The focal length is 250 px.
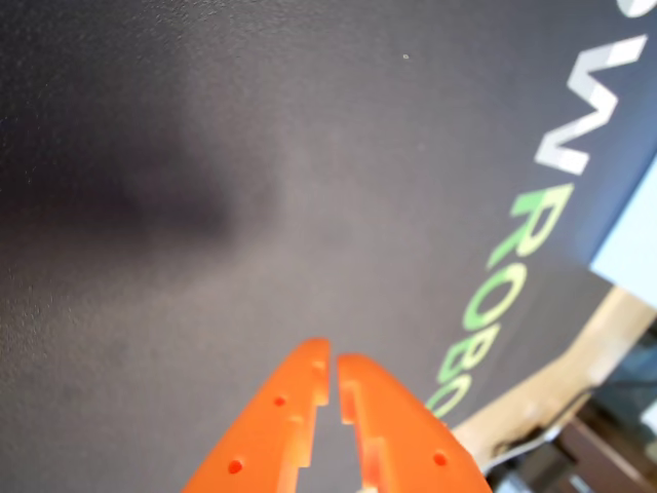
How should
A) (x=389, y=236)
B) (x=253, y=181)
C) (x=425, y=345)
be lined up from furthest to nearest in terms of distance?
(x=425, y=345) → (x=389, y=236) → (x=253, y=181)

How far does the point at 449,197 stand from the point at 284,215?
5.23 inches

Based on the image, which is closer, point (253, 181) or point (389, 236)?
point (253, 181)

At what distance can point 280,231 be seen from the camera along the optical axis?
0.460ft

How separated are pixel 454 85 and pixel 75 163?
0.633ft

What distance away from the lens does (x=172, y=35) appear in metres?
0.088

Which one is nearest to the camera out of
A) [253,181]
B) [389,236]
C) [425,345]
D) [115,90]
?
[115,90]

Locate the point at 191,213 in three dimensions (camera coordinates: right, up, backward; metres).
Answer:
(-0.059, 0.015, -0.115)

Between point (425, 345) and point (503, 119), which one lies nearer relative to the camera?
point (503, 119)

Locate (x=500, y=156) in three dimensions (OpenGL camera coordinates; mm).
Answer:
(144, 72, -202)

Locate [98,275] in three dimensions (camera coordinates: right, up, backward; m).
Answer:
(-0.097, -0.013, -0.109)

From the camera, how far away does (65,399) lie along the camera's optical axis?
0.126m

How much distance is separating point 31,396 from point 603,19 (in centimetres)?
44.7

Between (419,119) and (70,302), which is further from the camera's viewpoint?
(419,119)

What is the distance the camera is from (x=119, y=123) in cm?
9.1

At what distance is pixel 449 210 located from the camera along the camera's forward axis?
201 millimetres

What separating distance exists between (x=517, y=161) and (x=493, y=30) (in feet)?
0.359

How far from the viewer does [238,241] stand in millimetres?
132

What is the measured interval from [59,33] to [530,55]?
9.98 inches

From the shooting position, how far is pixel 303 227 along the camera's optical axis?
0.146m

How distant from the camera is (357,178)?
149mm

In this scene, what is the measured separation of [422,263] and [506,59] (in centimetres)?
15.1

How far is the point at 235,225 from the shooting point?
0.417 ft
